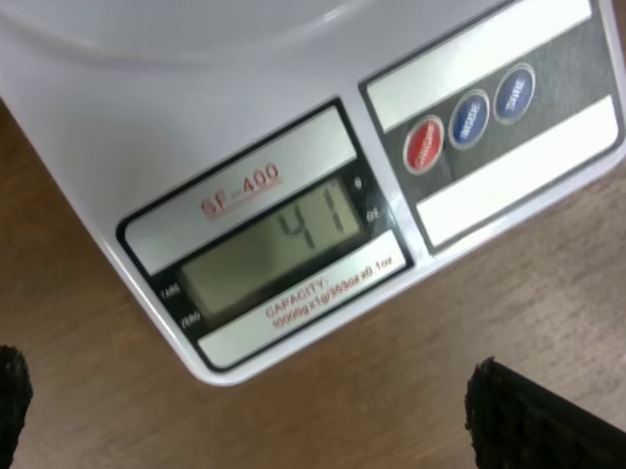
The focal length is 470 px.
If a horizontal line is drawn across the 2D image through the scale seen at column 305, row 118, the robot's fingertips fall below it.
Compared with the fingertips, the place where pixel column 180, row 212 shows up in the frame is higher.
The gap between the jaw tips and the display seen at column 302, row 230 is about 2 inches.
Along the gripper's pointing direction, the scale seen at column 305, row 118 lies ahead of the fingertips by 2 inches.
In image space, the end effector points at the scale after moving up.
